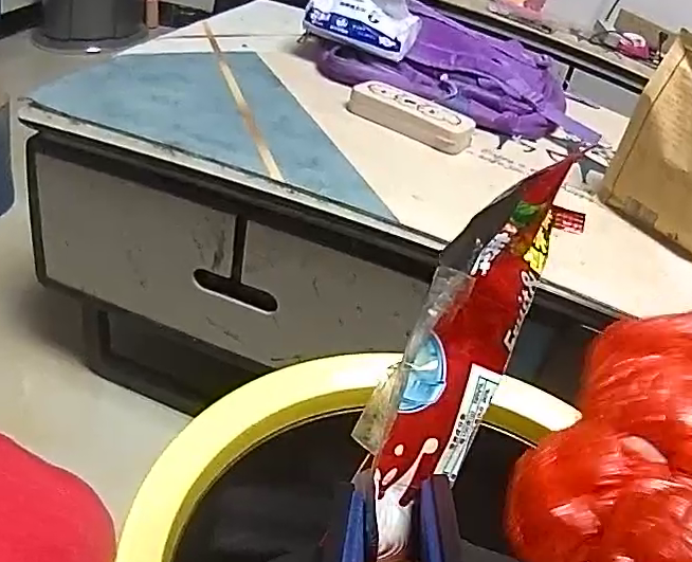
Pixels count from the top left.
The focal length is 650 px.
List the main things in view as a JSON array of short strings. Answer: ["red snack wrapper", "gripper jaws", "black bin with yellow rim", "red plastic bag", "table", "purple backpack", "pack of tissues or wipes", "oblong beige case", "brown paper bag"]
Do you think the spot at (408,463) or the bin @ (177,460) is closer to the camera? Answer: spot at (408,463)
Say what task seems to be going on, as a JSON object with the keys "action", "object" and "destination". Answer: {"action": "throw away", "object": "red snack wrapper", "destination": "bin with yellow rim"}
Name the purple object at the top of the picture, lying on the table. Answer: A purple backpack
